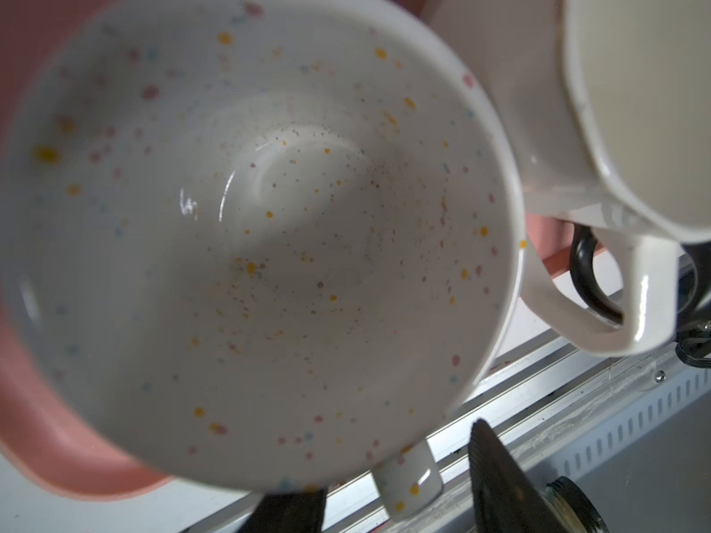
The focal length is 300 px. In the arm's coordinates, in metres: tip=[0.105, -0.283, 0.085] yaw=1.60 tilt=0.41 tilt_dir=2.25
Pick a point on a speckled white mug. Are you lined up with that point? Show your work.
Speckled white mug: pixel (258, 203)
Going straight down, the gripper lands at: (398, 432)
Offset right in the image ≈ -0.040 m
Offset up in the image ≈ 0.065 m
Image right, in the arm's axes = (cos(yaw), sin(yaw)) = (cos(1.60), sin(1.60)) = (-0.029, 1.000)
Image up, in the arm's axes = (-sin(yaw), cos(yaw)) = (-1.000, -0.029)
Move = offset right × image right + offset up × image up = -0.040 × (-0.029, 1.000) + 0.065 × (-1.000, -0.029) = (-0.064, -0.042) m
Target = tip + move = (0.105, -0.283) + (-0.064, -0.042) = (0.041, -0.325) m
Distance to move = √((-0.064)² + (-0.042)²) = 0.077 m
Lined up (within 0.02 m)? 0.077 ≥ 0.02, so no
